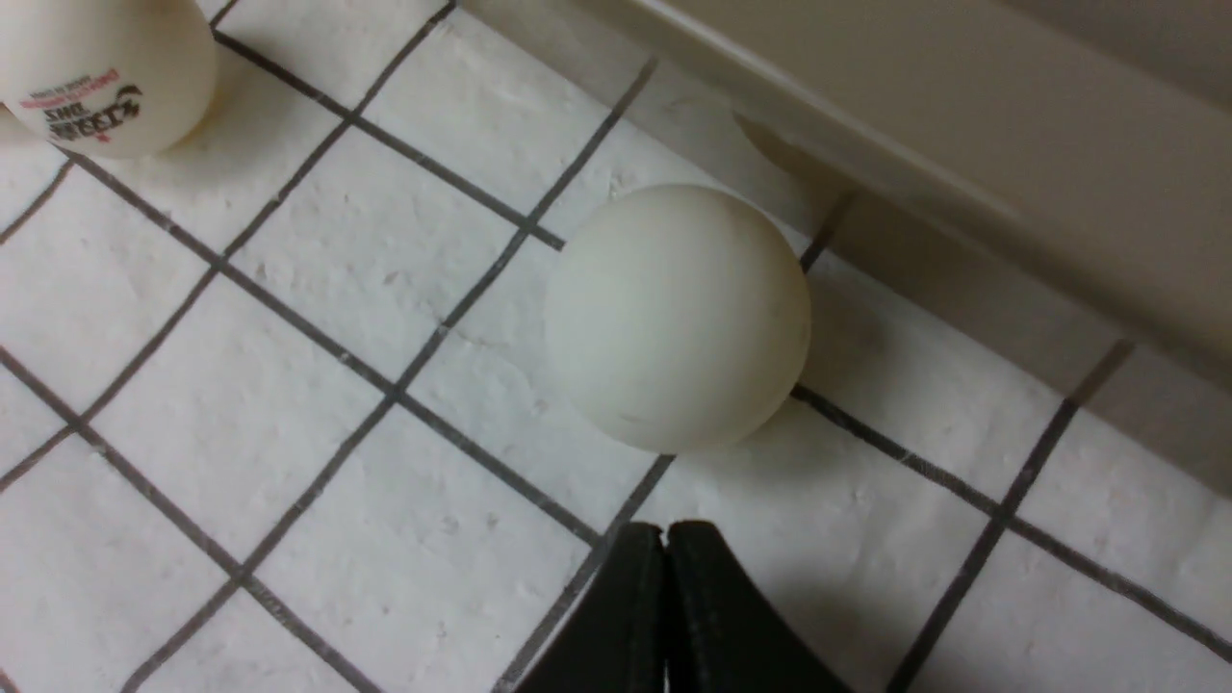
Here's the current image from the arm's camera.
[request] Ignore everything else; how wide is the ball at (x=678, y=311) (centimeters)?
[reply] 3.9 cm
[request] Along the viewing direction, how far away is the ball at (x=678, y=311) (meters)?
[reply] 0.124 m
